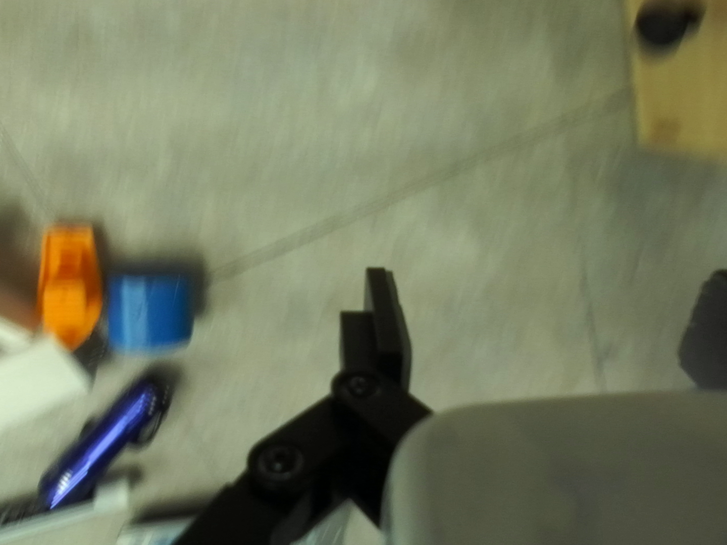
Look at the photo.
The straight-line distance between the orange toy at pixel (71, 284) and the white block at pixel (25, 384) is 6.5 cm.
Looking through the camera, the white block at pixel (25, 384) is about 27.9 cm away.
The estimated depth of the blue block at pixel (149, 316) from the camera is 28.0 cm.
In camera coordinates, the orange toy has a depth of 25.9 cm.
The real width of the blue block at pixel (149, 316) is roughly 4.4 cm.
